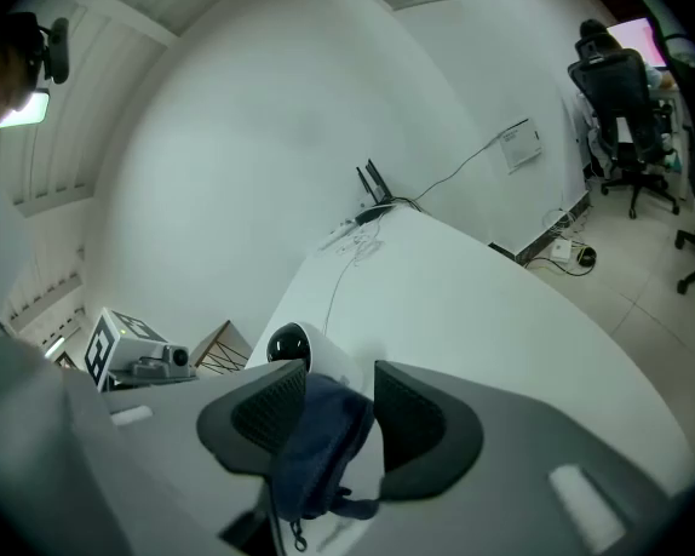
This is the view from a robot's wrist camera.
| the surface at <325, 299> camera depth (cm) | 46.2 |
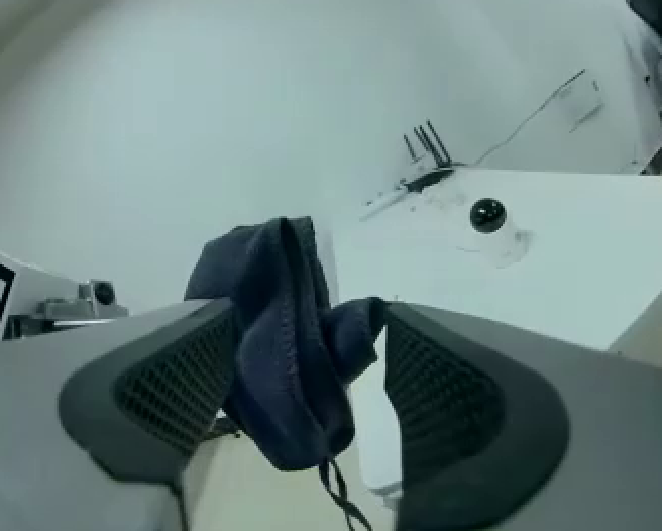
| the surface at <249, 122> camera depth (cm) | 125.0 |
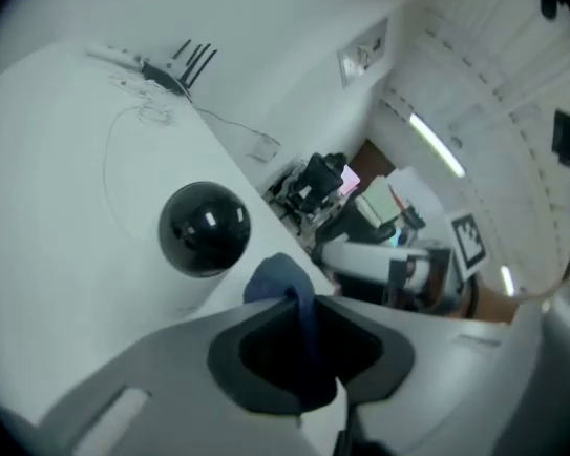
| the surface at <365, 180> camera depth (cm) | 390.4 |
